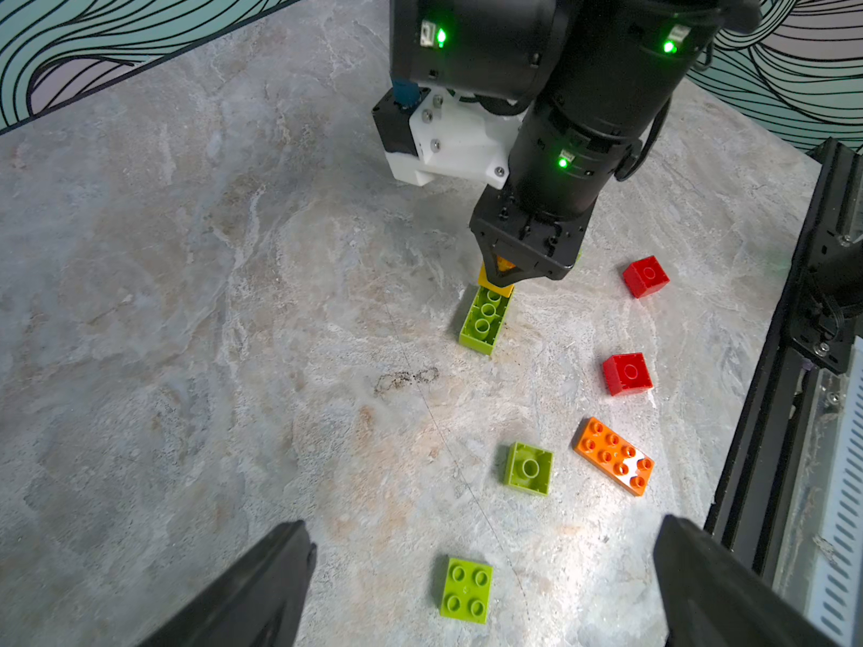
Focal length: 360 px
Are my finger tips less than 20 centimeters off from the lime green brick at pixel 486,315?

No

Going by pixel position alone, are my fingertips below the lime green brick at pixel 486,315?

Yes.

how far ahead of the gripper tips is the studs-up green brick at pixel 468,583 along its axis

0.092 meters forward.

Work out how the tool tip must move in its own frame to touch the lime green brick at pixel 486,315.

0.004 meters right, 0.054 meters down, 0.244 meters forward.

